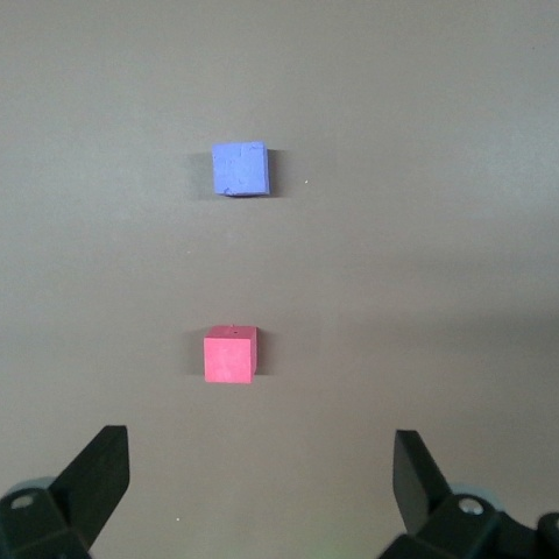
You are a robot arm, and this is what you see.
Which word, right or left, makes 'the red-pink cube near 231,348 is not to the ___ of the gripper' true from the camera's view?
Right
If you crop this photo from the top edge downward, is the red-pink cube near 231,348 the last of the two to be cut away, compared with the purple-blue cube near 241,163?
Yes
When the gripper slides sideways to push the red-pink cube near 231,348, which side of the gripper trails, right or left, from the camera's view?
Right
